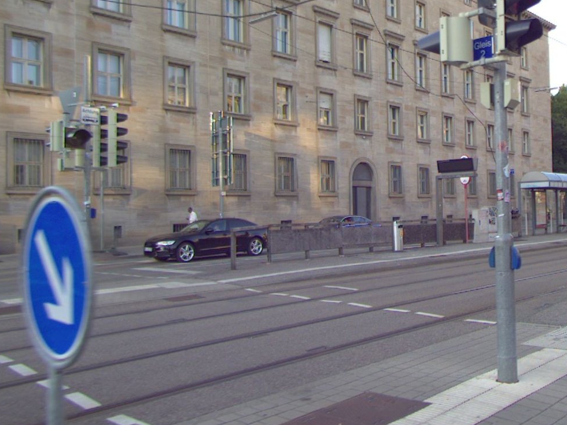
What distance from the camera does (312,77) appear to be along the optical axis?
3579 centimetres

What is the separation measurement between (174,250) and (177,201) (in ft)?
32.1

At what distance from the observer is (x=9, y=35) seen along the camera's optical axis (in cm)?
2619

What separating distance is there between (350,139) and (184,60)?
40.2ft

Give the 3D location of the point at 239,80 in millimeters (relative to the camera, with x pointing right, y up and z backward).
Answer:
(-2380, 7113, -32807)

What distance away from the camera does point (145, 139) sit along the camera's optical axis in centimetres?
2915

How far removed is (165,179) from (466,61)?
26104 mm

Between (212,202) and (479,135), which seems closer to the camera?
(212,202)

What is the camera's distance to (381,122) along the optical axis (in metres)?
39.9

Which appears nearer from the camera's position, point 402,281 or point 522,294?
point 522,294

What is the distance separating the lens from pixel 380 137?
39.8m

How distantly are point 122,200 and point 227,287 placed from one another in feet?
58.5

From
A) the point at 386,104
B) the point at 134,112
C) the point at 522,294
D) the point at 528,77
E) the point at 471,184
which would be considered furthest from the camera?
the point at 528,77

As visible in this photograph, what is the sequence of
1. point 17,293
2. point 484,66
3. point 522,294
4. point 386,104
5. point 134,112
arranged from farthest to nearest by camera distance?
point 386,104, point 134,112, point 17,293, point 522,294, point 484,66

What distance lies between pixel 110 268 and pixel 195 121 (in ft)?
48.3

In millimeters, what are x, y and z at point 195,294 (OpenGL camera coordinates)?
(-1581, -1462, -11202)

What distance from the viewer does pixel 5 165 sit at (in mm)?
25547

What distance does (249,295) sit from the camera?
10913mm

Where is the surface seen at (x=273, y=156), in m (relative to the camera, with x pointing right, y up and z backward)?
(-0.47, 3.17, -33.88)

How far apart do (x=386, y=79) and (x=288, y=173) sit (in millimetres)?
11152

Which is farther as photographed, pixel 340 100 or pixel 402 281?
pixel 340 100

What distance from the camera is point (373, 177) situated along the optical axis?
39298 millimetres

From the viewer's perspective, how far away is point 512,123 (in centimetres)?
5182
